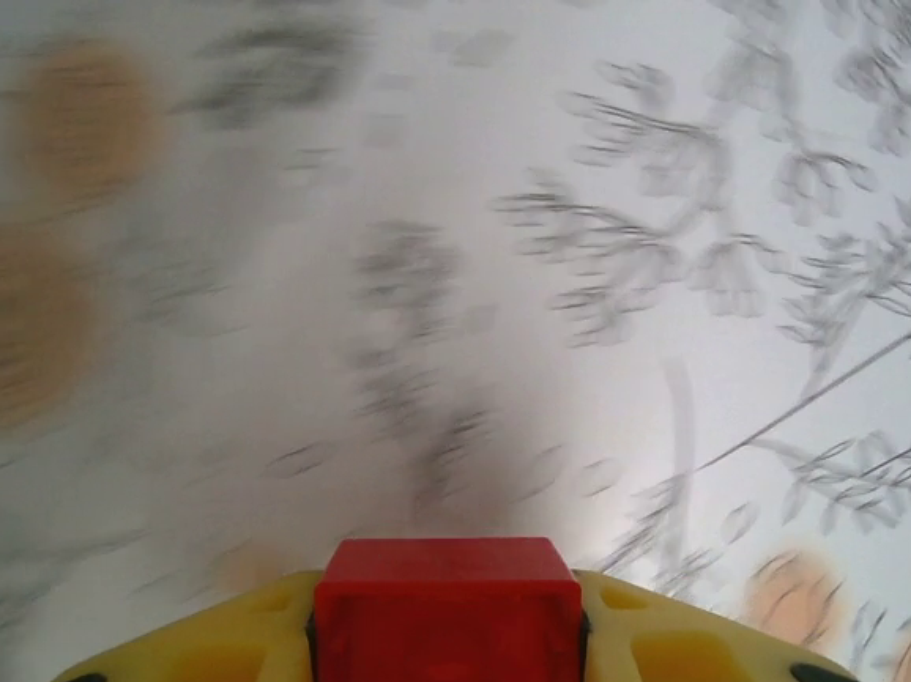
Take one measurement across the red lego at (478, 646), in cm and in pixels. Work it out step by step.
Actual span ≈ 3.1 cm
Opposite edges: (311, 646), (580, 646)
Apparent span = 580 − 311 = 269 px
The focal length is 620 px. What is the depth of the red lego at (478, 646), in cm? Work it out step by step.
Distance from the camera = focal length × actual span / apparent span = 620 × 3.1 / 269 = 7.1 cm
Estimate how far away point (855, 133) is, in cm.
11.8
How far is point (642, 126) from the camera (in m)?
0.116
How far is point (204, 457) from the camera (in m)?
0.114
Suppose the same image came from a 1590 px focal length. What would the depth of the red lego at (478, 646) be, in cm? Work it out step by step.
Distance from the camera = focal length × actual span / apparent span = 1590 × 3.1 / 269 = 18.3 cm
